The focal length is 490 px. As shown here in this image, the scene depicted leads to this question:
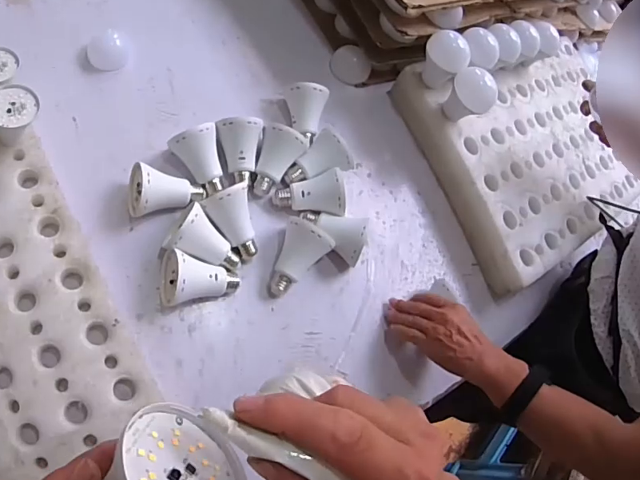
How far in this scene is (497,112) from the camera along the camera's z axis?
0.776m

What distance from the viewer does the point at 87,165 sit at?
57.0 centimetres

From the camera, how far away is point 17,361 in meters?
0.442

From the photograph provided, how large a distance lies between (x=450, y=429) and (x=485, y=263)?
97.1 centimetres

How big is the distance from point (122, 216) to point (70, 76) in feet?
0.776

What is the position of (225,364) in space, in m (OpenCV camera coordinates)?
(-0.108, 0.147, 0.561)

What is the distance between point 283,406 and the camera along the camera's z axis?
18.3 centimetres

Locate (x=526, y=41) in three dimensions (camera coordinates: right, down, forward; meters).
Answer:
(0.372, -0.323, 0.739)

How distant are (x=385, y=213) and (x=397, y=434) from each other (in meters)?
0.541

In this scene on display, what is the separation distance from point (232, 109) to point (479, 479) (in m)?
1.305

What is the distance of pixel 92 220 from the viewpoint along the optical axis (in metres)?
0.556

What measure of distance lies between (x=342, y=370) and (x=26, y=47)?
64.7cm

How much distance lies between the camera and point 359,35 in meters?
0.731

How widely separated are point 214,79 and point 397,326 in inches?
16.95

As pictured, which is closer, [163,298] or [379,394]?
[163,298]

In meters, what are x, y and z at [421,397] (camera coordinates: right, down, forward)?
(0.146, 0.206, 0.634)

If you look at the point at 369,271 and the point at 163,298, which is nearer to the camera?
the point at 163,298

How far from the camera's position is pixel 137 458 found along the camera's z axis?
175 millimetres

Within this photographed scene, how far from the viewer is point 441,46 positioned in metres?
0.667

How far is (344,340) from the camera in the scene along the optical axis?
629mm
